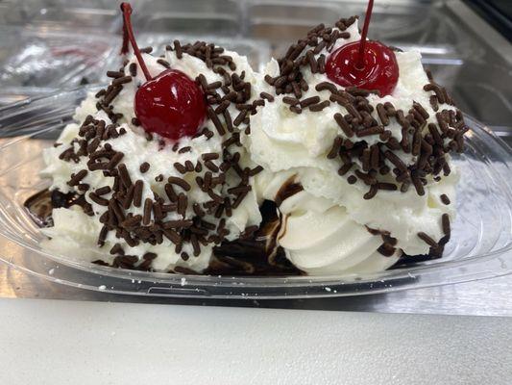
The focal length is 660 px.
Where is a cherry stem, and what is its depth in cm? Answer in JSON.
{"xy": [132, 38], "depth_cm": 20.5}
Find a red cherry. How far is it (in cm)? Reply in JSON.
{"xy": [369, 71], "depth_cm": 20.2}
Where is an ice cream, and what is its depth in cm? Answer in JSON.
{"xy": [259, 165], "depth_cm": 21.4}
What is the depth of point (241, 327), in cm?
21.5
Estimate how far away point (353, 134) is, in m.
0.193
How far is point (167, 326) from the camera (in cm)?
21.5
